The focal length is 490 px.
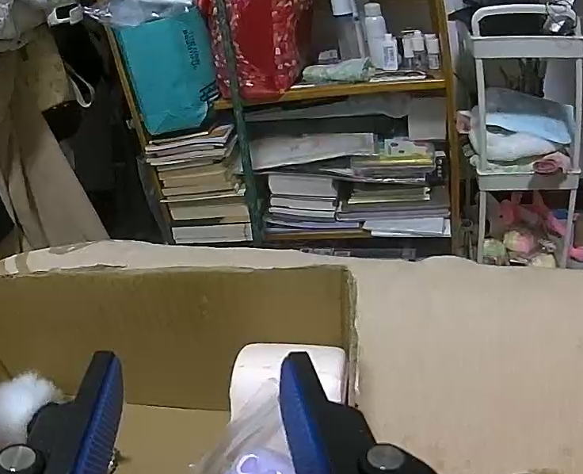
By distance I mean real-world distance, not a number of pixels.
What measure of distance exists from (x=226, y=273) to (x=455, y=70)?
81.7 centimetres

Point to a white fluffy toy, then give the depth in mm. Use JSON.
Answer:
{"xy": [17, 403], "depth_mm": 238}

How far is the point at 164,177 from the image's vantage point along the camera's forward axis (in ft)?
3.52

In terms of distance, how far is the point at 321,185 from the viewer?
3.494ft

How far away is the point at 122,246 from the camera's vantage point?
0.52 m

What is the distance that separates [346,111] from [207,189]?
1.150 ft

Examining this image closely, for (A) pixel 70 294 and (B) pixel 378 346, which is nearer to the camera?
(A) pixel 70 294

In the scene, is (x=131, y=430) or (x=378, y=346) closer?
(x=131, y=430)

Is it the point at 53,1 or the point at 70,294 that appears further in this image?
the point at 53,1

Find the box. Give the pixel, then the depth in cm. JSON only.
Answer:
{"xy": [164, 317], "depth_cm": 24.5}

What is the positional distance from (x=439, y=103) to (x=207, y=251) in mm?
680

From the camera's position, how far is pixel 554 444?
0.23 metres

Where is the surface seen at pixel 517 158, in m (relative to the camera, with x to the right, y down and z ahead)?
(0.393, -0.132, 0.771)

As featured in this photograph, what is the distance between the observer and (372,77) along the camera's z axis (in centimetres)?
93.8

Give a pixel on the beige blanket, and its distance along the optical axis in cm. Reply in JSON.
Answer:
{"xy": [560, 387], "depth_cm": 26.8}

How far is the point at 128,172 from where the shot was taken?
114.4 centimetres

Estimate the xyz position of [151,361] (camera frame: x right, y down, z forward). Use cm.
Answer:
(-7.9, 7.2, 26.6)

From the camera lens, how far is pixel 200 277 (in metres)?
0.23

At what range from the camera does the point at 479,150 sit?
80.4 cm

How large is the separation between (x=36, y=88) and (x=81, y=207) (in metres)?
0.30
